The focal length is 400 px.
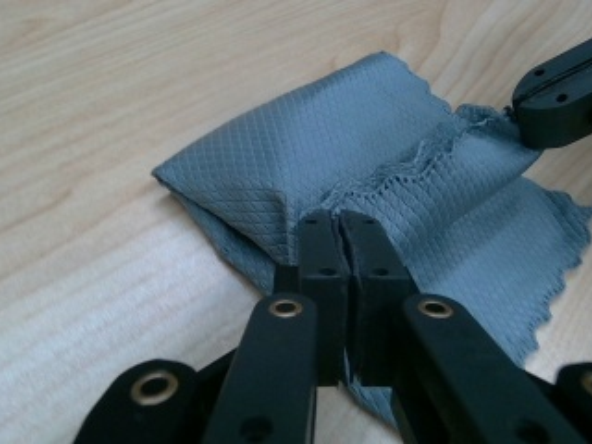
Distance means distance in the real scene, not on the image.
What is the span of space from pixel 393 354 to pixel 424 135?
0.265ft

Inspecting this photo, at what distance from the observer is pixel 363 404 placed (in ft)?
0.35

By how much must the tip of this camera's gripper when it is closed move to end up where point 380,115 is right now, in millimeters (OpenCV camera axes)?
(20, -45, 31)

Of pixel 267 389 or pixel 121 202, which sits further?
pixel 121 202

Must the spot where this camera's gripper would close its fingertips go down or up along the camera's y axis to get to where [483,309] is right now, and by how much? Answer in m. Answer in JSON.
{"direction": "down", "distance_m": 0.020}

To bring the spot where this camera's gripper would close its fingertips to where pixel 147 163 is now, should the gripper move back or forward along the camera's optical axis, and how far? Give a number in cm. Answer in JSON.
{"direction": "forward", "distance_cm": 3.4}

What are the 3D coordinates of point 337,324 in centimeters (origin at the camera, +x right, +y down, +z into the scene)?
(0.8, 1.9, 7.5)

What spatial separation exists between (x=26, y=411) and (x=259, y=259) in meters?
0.07

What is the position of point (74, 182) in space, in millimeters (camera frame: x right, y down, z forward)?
(-76, -14, 137)

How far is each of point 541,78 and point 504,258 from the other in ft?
0.19

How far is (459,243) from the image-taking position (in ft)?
0.44

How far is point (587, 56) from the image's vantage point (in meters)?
0.12

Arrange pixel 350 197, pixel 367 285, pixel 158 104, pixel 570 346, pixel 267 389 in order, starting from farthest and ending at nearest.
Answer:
pixel 158 104 → pixel 570 346 → pixel 350 197 → pixel 367 285 → pixel 267 389

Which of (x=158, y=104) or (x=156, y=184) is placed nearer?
(x=156, y=184)

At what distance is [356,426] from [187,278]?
0.213 ft

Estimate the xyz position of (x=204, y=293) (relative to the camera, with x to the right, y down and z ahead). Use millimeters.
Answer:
(-28, 22, 124)

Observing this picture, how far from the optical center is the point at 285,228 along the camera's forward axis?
0.10 m

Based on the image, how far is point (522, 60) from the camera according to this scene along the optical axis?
226mm

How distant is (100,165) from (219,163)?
5.7 cm

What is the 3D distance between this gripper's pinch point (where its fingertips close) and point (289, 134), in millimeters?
35

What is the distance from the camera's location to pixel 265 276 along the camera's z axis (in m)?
0.11

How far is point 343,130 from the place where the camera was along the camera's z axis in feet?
0.42

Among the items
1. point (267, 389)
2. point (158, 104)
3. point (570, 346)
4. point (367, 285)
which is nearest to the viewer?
point (267, 389)

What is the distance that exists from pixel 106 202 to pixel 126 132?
0.03 metres

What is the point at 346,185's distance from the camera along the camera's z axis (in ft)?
0.36

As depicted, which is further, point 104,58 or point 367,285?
point 104,58

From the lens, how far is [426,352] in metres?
0.06
